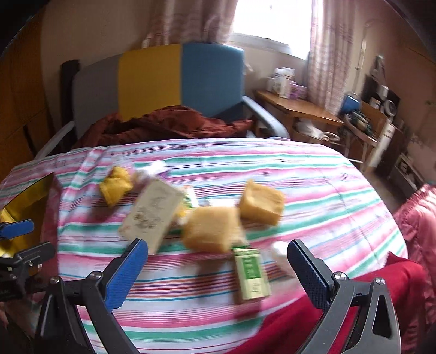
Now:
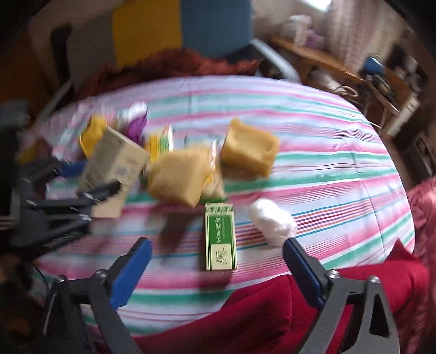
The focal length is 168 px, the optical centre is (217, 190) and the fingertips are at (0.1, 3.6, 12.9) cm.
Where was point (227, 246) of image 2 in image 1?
[259, 280]
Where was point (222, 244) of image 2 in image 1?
[254, 279]
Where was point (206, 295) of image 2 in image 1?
[240, 324]
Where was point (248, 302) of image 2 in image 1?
[279, 323]
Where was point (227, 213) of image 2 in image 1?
[253, 254]
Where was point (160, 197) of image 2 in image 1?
[194, 247]
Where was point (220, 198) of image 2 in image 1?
[244, 244]
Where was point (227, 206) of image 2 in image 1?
[253, 249]
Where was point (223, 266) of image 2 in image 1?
[258, 294]
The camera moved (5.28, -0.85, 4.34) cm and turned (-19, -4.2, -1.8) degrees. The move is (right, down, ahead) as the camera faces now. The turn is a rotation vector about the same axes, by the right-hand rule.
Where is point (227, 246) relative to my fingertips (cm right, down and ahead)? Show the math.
In image 1: (259, 280)
Lens distortion: too large to triangulate
Depth by eye ≈ 16.4 cm
Right of the camera ≈ 1.1 cm
Down from the camera ≈ 5.7 cm
From the fingertips = (right, down, depth) - fingertips = (1.1, 5.7, 16.4) - (0.1, 3.6, 12.9) = (1.0, 2.1, 3.5) cm
Between the fingers? no
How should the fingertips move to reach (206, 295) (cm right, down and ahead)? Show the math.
In image 1: (240, 324)
Lens distortion: too large to triangulate
Depth by eye ≈ 16.3 cm
Right of the camera ≈ -1.2 cm
Down from the camera ≈ 11.9 cm
From the fingertips = (right, down, depth) - fingertips = (-1.2, 11.9, 16.3) - (0.1, 3.6, 12.9) = (-1.3, 8.3, 3.4) cm
Between the fingers? no
